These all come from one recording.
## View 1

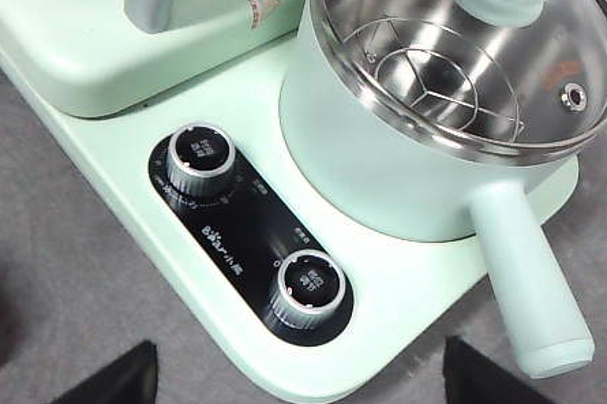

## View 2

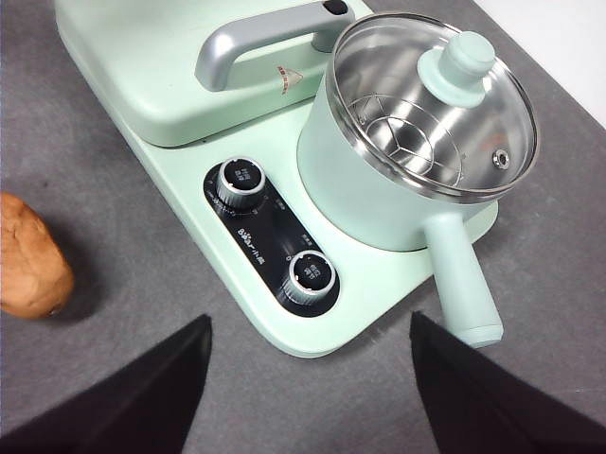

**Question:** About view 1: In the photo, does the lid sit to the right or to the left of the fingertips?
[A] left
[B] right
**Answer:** [B] right

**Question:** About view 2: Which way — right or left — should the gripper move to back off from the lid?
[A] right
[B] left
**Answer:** [B] left

